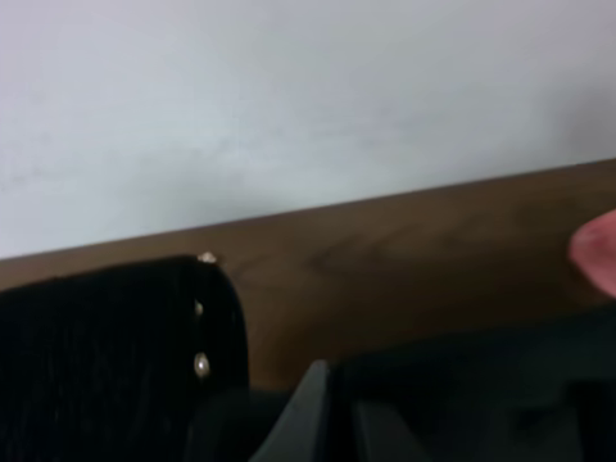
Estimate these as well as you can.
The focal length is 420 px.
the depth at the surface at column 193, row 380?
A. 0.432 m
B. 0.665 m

A

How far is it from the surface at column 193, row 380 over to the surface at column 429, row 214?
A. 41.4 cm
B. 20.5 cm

A

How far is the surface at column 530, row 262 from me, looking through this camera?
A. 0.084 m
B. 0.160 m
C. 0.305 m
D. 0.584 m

D

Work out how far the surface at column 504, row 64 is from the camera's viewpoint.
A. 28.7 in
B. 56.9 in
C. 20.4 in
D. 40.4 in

C

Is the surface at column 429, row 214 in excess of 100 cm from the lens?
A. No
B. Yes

A

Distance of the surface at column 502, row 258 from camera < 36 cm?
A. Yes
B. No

B

